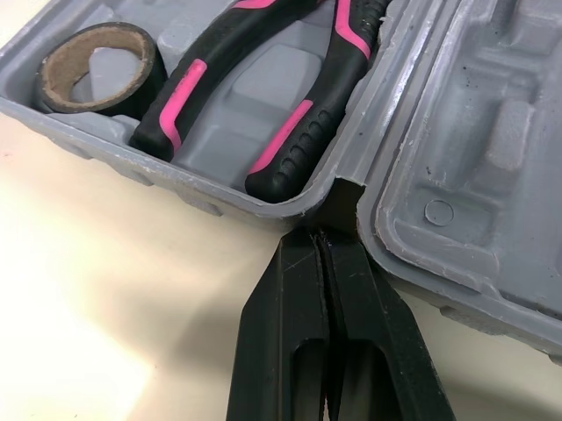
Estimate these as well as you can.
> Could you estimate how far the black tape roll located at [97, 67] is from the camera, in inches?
4.8 in
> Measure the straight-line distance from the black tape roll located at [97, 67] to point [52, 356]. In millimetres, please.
96 mm
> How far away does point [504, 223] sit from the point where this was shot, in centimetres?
9.1 cm
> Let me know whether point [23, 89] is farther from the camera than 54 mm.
Yes
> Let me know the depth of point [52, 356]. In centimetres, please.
9.2 cm
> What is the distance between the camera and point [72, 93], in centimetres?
11.8 cm
